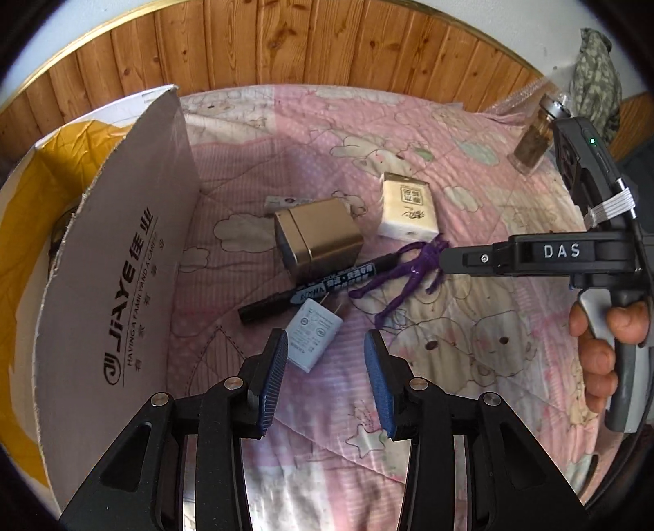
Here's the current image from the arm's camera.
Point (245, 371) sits 0.085 meters from the camera.
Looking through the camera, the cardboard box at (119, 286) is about 0.100 meters away.
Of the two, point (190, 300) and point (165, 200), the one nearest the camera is point (165, 200).
